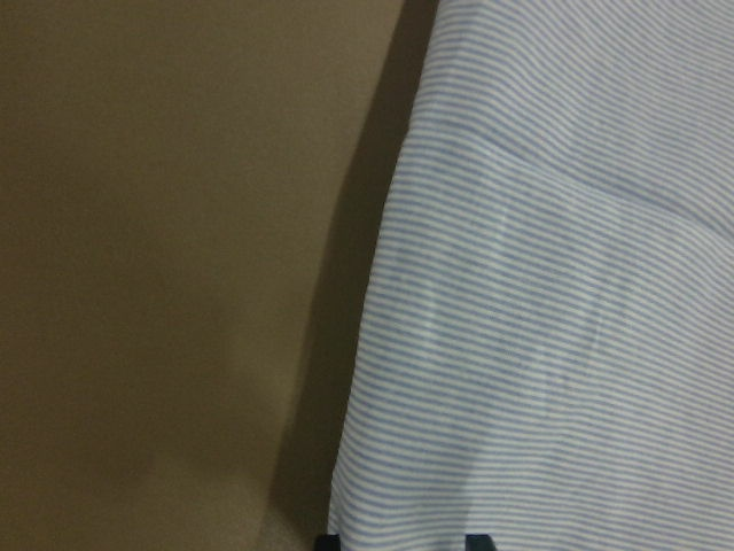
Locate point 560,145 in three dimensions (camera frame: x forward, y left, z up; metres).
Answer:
(0.167, -0.060, 0.042)

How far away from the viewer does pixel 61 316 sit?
5.44 inches

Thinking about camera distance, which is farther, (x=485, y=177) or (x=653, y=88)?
(x=653, y=88)

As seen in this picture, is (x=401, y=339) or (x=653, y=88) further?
(x=653, y=88)

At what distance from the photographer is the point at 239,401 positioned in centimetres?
15.4

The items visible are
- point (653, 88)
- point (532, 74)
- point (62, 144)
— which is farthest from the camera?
point (653, 88)

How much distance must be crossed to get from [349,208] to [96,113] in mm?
72

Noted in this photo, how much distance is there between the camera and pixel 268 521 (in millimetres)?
159

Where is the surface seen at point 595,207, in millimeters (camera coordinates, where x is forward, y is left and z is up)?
(172, -73, 23)

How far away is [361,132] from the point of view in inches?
6.32

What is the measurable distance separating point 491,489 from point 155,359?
10.8cm

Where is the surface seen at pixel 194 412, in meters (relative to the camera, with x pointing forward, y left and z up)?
(0.150, 0.049, -0.038)

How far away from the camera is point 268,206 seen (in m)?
0.153

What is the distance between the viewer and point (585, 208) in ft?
0.558

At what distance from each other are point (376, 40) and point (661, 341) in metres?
0.138

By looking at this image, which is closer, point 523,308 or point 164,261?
point 164,261

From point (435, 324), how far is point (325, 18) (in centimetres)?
9.4

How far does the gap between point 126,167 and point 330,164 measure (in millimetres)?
56

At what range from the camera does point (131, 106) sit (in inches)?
5.54

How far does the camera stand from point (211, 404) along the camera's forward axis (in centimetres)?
15.1

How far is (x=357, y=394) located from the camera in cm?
14.9

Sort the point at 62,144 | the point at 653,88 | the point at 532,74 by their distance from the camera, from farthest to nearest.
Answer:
the point at 653,88
the point at 532,74
the point at 62,144

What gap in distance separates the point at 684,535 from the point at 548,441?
0.075 m
